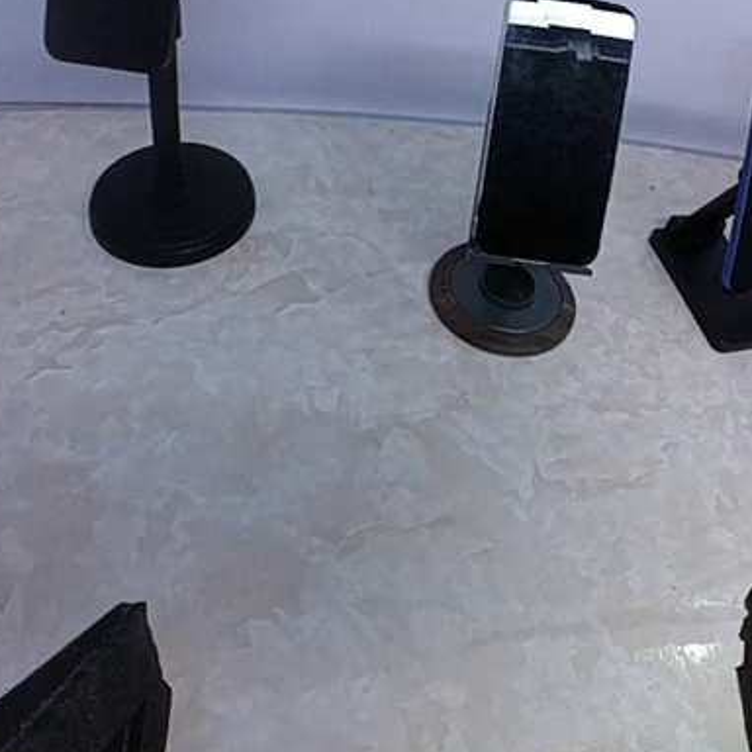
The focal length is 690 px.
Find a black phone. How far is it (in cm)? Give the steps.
Position in the image: (561, 91)
Edges: (487, 118), (617, 139)
Apparent size = √((617 − 487)² + (139 − 118)²) = 132 px
Actual size ≈ 7.0 cm
Depth = focal length × actual size / apparent size = 690 × 7.0 / 132 = 36.6 cm
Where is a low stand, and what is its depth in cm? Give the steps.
Position in the image: (512, 310)
Edges: (430, 285), (572, 323)
Apparent size = √((572 − 430)² + (323 − 285)²) = 147 px
Actual size ≈ 9.1 cm
Depth = focal length × actual size / apparent size = 690 × 9.1 / 147 = 42.7 cm
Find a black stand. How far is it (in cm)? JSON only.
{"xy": [735, 320], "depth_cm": 45.6}
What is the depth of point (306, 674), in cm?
26.4
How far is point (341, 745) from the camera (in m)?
0.24
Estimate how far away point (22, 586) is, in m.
0.26
